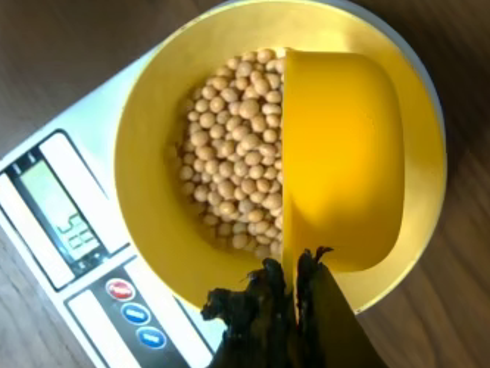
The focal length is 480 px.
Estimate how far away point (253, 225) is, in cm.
20.5
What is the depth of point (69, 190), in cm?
23.8
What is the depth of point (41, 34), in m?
0.26
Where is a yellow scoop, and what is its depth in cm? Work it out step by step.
Position in the image: (345, 156)
Endpoints: (343, 53), (343, 271)
Size in the image = 271 - 53 = 218 px
Actual size ≈ 5.4 cm
Depth = focal length · actual size / size in the image = 480 · 5.4 / 218 = 11.9 cm
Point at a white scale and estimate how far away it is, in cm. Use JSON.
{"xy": [149, 340], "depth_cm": 24.0}
